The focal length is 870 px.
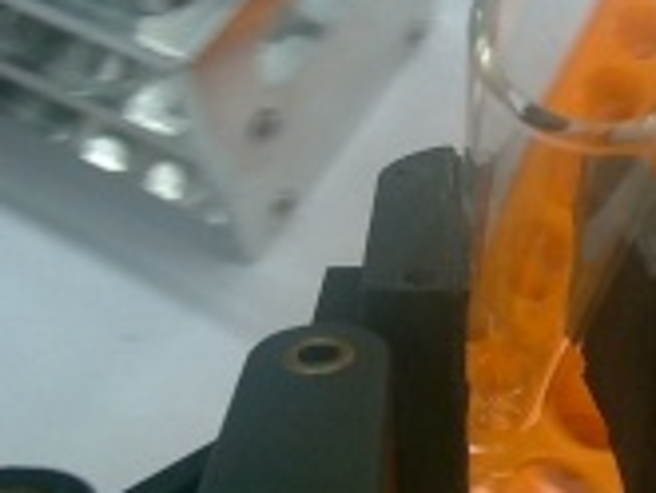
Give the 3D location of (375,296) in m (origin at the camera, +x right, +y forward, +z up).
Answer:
(0.004, 0.078, -0.004)

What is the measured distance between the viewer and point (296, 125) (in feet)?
0.71

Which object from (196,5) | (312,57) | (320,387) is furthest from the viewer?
(312,57)

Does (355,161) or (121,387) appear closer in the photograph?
(121,387)

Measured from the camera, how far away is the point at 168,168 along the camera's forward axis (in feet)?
0.72

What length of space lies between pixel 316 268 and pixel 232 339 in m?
0.03

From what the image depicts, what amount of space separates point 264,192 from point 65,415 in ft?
0.23

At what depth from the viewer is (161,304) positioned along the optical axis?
0.740 feet

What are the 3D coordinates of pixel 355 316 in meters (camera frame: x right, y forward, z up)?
(0.003, 0.085, -0.007)

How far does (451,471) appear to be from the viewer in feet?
0.27

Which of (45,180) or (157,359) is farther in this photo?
(45,180)

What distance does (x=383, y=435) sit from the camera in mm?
64

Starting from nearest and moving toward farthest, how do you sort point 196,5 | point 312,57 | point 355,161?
point 196,5
point 312,57
point 355,161

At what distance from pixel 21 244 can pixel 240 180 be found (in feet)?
0.23

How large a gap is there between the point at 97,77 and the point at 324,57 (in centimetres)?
5.3

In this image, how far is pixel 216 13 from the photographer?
17.4 centimetres

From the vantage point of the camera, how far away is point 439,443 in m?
0.08

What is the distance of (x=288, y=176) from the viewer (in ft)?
0.73

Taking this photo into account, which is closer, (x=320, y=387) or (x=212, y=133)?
(x=320, y=387)

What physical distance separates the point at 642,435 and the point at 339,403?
0.100ft

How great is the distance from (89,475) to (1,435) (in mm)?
24

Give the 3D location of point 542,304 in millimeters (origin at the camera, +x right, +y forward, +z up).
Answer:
(23, 89, -6)

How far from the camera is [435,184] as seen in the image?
0.09 metres
